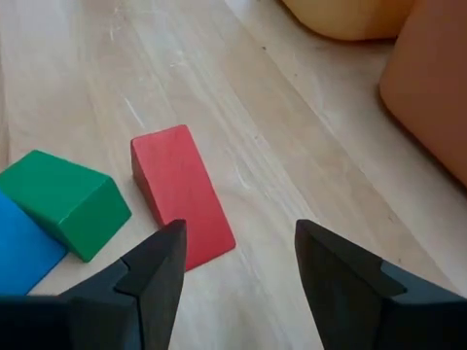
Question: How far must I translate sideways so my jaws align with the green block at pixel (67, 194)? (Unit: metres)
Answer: 0.070 metres left, roughly.

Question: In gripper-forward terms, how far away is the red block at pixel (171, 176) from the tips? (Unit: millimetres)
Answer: 42 millimetres from the fingertips.

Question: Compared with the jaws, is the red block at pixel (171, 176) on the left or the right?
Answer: Should be left.

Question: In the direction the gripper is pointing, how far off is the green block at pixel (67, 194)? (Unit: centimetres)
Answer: I'd say 2.3 centimetres.

